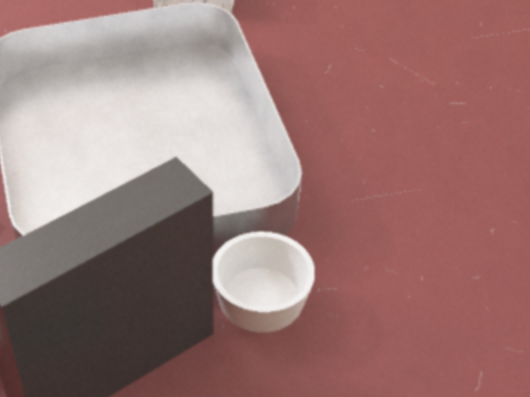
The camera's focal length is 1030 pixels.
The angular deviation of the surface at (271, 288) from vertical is 90°.
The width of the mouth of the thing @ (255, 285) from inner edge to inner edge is 7.3cm.
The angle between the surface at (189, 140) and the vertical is 90°.
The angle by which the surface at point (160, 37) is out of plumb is 1°.
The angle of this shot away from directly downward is 44°.
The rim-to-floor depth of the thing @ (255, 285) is 3.4cm.
